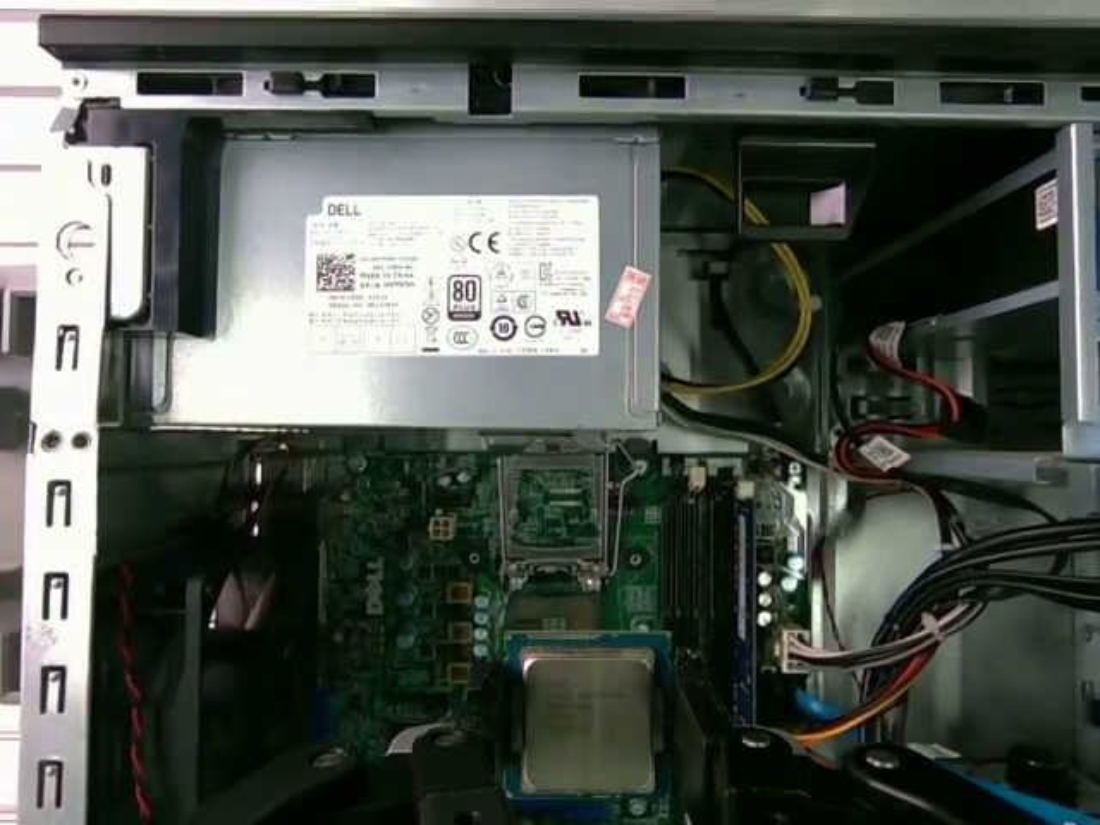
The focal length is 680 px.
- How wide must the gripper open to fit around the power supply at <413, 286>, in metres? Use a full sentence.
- The estimated width of the power supply at <413, 286> is 0.08 m.
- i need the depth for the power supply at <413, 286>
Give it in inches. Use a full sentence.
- The camera is separated from the power supply at <413, 286> by 7 in.
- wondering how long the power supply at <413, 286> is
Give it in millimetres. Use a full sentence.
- Measured along its longest side, the power supply at <413, 286> is about 115 mm.
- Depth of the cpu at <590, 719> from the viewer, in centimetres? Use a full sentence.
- Relative to the camera, the cpu at <590, 719> sits at a depth of 15 cm.
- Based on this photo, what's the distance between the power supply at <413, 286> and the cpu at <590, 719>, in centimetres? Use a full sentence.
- A string stretched from the power supply at <413, 286> to the cpu at <590, 719> would measure 11 cm.
